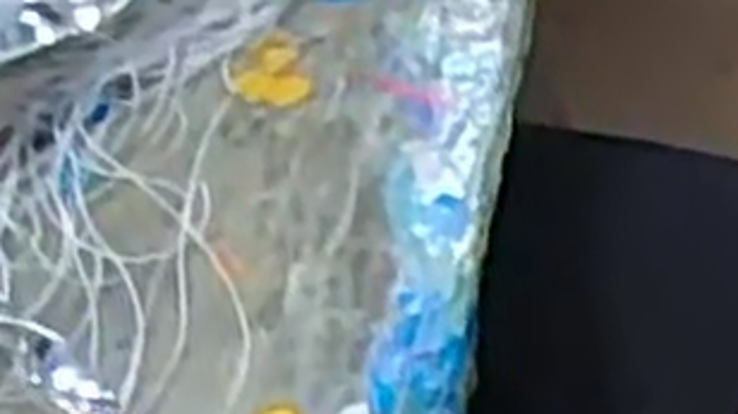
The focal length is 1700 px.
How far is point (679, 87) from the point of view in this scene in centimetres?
141.2

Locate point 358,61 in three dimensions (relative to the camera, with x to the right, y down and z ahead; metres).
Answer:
(-0.003, -0.035, 0.411)

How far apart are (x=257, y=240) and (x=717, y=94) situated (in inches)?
42.41

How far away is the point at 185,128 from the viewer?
41.0 cm

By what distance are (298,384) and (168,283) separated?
43mm

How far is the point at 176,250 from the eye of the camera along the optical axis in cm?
38.2

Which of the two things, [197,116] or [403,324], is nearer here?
[403,324]

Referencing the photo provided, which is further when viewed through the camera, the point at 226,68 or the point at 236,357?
the point at 226,68

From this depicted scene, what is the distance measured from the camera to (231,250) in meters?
0.379

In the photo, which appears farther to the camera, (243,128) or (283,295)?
(243,128)

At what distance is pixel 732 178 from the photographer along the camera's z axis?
0.465m

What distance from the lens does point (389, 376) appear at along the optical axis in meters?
0.353

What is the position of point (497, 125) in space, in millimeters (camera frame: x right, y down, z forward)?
(31, -19, 406)

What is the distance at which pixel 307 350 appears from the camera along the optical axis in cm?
35.6

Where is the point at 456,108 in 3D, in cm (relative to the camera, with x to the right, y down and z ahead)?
(2.1, -2.3, 40.2)

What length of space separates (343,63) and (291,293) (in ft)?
0.232

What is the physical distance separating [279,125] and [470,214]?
0.172 ft

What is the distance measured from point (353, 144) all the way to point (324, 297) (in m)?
0.044

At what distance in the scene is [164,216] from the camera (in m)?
0.390

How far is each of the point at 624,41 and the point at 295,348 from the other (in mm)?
1082

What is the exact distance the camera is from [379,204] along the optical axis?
380 mm
